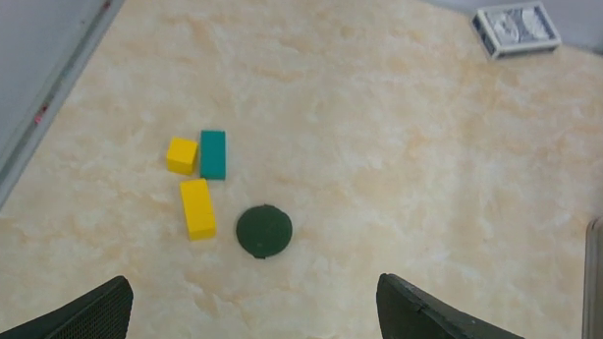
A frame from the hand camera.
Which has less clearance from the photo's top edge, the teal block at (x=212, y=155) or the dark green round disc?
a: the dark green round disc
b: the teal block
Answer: b: the teal block
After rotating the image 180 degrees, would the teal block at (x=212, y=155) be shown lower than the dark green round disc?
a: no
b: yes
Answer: b: yes
